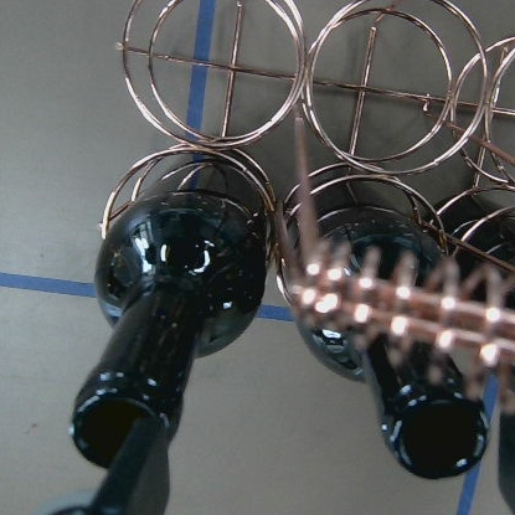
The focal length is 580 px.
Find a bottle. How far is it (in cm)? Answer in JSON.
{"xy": [183, 255], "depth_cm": 21.9}
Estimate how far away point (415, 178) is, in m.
0.393
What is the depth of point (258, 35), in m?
0.375
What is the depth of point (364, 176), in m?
0.333
